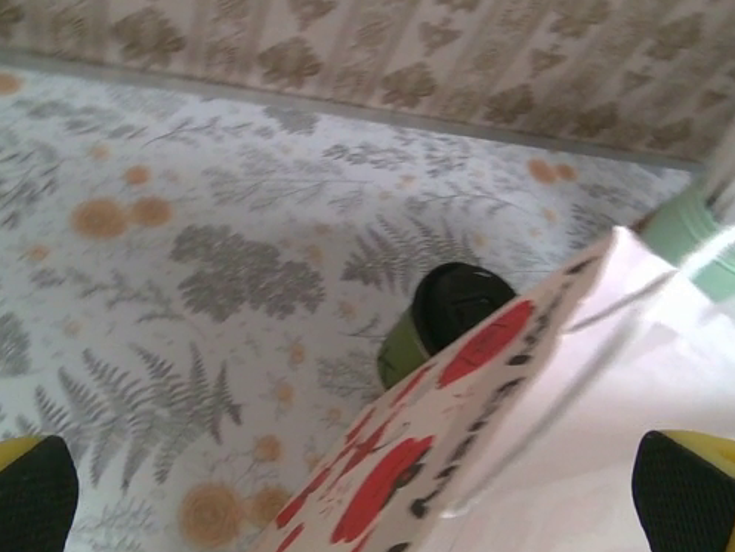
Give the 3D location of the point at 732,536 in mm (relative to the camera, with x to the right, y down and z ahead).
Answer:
(46, 33, 76)

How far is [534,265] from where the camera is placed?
0.613 m

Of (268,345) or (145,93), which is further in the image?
(145,93)

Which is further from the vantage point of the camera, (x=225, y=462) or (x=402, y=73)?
(x=402, y=73)

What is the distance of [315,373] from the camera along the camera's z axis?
0.454m

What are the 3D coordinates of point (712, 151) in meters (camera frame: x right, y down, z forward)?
(0.526, -0.190, 0.888)

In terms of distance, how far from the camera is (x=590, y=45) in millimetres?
647

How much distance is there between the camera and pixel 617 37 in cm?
64.6

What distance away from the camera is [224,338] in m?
0.438

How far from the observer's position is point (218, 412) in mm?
409

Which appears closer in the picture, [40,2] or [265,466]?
[265,466]

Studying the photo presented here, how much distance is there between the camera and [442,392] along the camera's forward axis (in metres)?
0.273

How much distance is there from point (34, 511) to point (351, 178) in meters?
0.511

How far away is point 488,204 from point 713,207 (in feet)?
0.703

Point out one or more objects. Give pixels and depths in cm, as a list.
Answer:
- takeout coffee (448,315): 37.6 cm

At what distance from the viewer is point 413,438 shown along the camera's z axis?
0.253 metres

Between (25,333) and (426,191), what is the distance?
0.392 m

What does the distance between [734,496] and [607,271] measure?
16.0 cm
